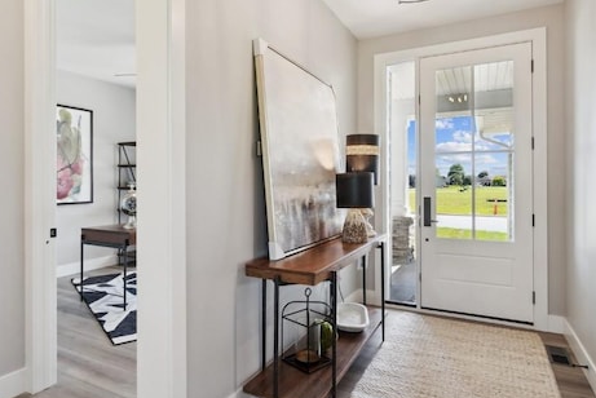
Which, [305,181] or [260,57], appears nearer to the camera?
[260,57]

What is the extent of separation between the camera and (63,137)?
4810 millimetres

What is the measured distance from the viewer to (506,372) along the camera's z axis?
250 centimetres

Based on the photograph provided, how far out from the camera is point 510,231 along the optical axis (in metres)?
3.37

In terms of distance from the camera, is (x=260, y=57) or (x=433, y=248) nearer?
(x=260, y=57)

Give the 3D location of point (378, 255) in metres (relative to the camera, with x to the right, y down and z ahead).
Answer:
(0.79, 0.56, 3.86)

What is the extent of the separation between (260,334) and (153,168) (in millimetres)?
1141

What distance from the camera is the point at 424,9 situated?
323 cm

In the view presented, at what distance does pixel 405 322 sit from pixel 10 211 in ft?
9.88

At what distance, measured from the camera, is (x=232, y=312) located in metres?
1.90

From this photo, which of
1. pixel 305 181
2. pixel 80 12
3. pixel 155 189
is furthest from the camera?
pixel 80 12

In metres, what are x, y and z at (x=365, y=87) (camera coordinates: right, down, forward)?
(0.67, -1.13, 3.86)

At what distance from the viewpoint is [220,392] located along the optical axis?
71.7 inches

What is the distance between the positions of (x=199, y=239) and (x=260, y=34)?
4.07 feet

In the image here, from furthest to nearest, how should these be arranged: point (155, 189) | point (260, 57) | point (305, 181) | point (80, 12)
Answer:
point (80, 12)
point (305, 181)
point (260, 57)
point (155, 189)

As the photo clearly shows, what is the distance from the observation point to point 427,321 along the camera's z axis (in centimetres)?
341

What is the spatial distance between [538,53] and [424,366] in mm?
2659

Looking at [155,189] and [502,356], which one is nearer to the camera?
[155,189]

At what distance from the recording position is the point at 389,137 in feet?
12.7

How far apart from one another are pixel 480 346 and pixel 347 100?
2312 mm

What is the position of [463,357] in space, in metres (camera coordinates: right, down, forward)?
(1.13, 1.09, 2.71)

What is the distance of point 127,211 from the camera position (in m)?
4.30

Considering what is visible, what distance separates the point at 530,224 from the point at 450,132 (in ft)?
3.31
